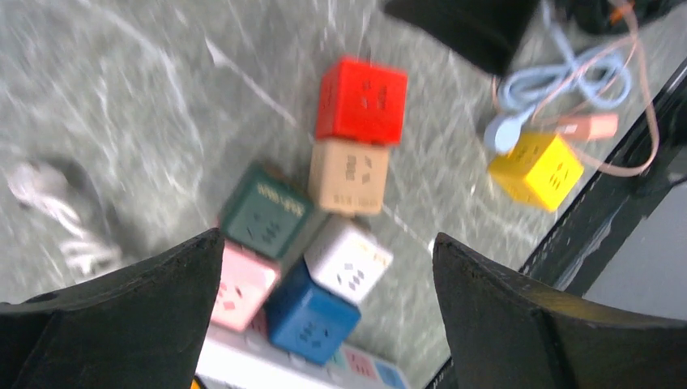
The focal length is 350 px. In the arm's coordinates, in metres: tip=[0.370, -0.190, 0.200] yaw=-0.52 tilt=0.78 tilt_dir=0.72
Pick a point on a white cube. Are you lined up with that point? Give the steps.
White cube: pixel (347, 259)
Where the gripper would land if it went straight down: (284, 193)
Gap right in the picture: about 0.053 m
Gap up in the picture: about -0.060 m
Picture right, in the arm's axes = (cos(yaw), sin(yaw)) = (cos(-0.52), sin(-0.52)) = (0.868, -0.497)
Picture up, in the arm's axes = (-sin(yaw), cos(yaw)) = (0.497, 0.868)
Move = gap right * picture right + gap up * picture up = 0.053 * (0.868, -0.497) + (-0.060) * (0.497, 0.868) = (0.016, -0.078) m
Goal = tip + move = (0.370, -0.190) + (0.016, -0.078) = (0.386, -0.268) m
Distance to move = sqrt(0.016^2 + (-0.078)^2) = 0.080 m
Lined up (within 0.02 m)? 0.080 >= 0.02, so no
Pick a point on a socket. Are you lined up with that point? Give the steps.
Socket: pixel (349, 164)
Where the gripper would land if it went straight down: (284, 193)
Gap right in the picture: about 0.053 m
Gap up in the picture: about 0.022 m
Picture right, in the arm's axes = (cos(yaw), sin(yaw)) = (cos(-0.52), sin(-0.52)) = (0.868, -0.497)
Picture up, in the arm's axes = (-sin(yaw), cos(yaw)) = (0.497, 0.868)
Move = gap right * picture right + gap up * picture up = 0.053 * (0.868, -0.497) + 0.022 * (0.497, 0.868) = (0.057, -0.007) m
Goal = tip + move = (0.370, -0.190) + (0.057, -0.007) = (0.427, -0.197) m
Distance to move = sqrt(0.057^2 + (-0.007)^2) = 0.057 m
Lined up (within 0.02 m)? 0.057 >= 0.02, so no
